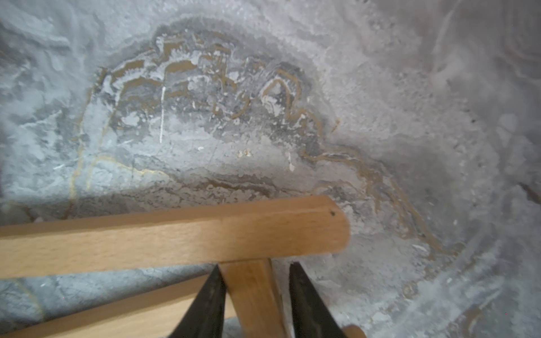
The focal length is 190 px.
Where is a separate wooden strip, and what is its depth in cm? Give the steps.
Position in the image: (248, 276)
Endpoints: (234, 306), (278, 293)
Span in the image = √((278 - 234)² + (306 - 293)²) = 46 px
Real span ≈ 2.1 cm
Depth = focal length × real span / span in the image = 190 × 2.1 / 46 = 8.7 cm
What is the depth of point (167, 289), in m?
0.108
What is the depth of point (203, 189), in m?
0.104
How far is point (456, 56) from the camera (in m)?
0.096
